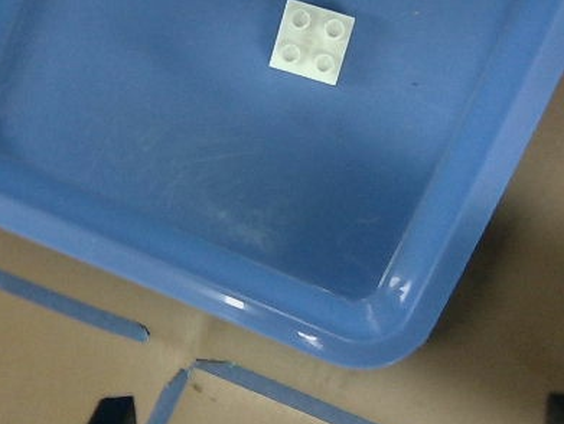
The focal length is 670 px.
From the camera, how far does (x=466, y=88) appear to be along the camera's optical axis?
0.32 metres

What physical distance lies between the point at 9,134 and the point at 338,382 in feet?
0.68

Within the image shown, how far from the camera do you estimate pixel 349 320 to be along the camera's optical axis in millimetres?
333

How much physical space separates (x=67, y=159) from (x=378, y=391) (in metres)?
0.20

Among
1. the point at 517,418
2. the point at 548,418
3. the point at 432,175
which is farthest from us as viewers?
the point at 517,418

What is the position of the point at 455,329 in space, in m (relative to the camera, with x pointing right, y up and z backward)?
(0.089, -0.060, -0.349)

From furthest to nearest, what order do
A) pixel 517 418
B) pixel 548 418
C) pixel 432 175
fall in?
pixel 517 418 > pixel 432 175 > pixel 548 418

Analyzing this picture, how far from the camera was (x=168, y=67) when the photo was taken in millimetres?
315

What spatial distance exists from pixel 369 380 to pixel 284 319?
0.232ft

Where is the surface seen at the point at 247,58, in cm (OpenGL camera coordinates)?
(-1.7, 7.3, -31.4)

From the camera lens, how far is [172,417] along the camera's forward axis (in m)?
0.36

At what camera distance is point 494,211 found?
33.5 centimetres

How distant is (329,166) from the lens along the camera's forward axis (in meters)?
0.33

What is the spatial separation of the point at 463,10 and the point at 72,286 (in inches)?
9.25

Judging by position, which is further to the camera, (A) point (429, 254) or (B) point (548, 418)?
(A) point (429, 254)

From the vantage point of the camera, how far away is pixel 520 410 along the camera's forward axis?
360mm

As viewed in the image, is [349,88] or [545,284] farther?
[545,284]

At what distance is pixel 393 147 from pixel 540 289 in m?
0.11

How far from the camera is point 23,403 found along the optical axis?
0.36 meters

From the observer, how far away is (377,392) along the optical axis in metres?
0.36

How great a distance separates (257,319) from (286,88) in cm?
11.0

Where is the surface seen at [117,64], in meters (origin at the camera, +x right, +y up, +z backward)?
(-0.078, 0.070, -0.315)

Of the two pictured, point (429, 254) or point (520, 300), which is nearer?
point (429, 254)
